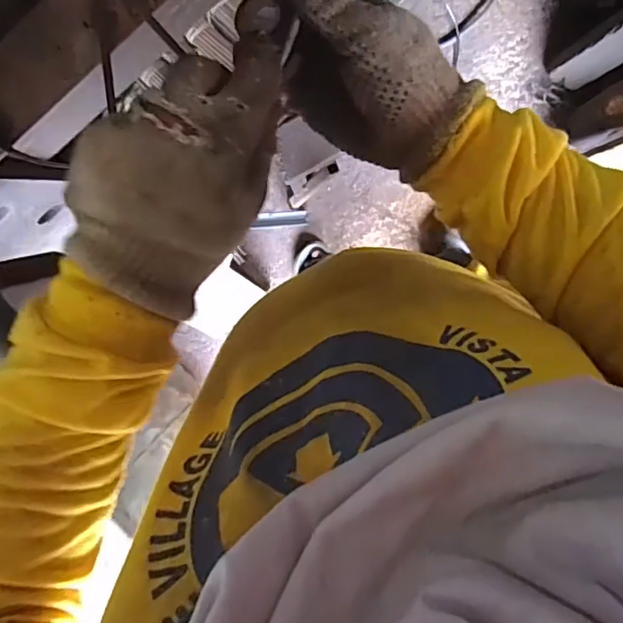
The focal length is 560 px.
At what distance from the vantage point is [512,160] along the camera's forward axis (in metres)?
0.287

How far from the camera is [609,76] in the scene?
102.1 centimetres

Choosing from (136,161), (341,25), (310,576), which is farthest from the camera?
(341,25)

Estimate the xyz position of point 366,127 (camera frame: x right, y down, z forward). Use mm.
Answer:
(32, -108, 312)

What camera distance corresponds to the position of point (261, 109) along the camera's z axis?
264mm

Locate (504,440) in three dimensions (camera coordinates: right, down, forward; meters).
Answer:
(0.056, 0.036, 0.169)

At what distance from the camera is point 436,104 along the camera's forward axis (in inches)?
11.37

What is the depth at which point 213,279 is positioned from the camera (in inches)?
43.45

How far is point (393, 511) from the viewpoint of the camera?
0.593ft

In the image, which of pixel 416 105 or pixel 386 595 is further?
pixel 416 105

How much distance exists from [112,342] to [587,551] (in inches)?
8.36

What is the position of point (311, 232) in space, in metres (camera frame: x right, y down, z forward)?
(0.002, -0.191, 1.295)

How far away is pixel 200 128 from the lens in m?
0.244

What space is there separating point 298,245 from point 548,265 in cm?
101.6

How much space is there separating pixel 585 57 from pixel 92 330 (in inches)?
43.44

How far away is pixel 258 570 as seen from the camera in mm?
169

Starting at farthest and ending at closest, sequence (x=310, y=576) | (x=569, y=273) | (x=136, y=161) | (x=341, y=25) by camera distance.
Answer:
1. (x=569, y=273)
2. (x=341, y=25)
3. (x=136, y=161)
4. (x=310, y=576)

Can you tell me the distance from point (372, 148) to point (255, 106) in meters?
0.089

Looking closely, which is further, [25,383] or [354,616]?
[25,383]

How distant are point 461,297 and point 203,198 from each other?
0.510 ft

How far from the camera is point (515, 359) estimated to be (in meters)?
0.255

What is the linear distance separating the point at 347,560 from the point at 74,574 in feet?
0.655
